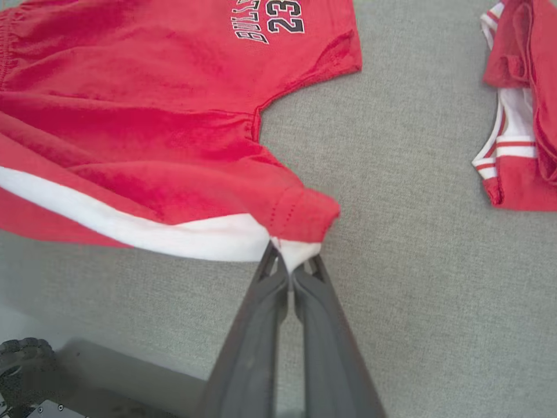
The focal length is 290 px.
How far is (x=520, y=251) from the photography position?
7.33 inches

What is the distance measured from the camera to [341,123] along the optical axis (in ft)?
0.714

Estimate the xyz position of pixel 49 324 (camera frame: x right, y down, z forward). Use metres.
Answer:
(-0.170, 0.086, 0.218)

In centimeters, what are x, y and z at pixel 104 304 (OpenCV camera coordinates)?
(-12.7, 7.0, 21.6)

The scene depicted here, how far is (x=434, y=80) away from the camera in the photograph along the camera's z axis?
22.1 cm

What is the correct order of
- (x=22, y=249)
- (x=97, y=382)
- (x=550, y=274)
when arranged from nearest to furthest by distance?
1. (x=550, y=274)
2. (x=97, y=382)
3. (x=22, y=249)

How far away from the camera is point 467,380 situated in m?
0.174

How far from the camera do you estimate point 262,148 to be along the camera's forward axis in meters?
0.210

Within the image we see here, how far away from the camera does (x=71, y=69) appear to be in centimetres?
23.7

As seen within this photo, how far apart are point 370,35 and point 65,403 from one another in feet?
1.163

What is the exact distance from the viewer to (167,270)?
0.701 feet

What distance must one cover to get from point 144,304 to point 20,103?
0.181 metres

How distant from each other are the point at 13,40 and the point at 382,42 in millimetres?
307

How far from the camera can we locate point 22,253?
0.231 metres

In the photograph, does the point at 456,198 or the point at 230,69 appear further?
the point at 230,69

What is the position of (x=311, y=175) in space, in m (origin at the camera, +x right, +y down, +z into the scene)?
(0.024, -0.025, 0.211)

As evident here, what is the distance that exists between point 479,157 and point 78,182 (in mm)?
277

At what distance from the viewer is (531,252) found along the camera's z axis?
0.185m

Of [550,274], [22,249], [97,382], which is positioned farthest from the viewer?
[22,249]

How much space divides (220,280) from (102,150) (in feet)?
0.439

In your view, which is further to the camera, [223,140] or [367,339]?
[223,140]

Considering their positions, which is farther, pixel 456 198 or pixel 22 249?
pixel 22 249

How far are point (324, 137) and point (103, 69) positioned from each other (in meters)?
0.185
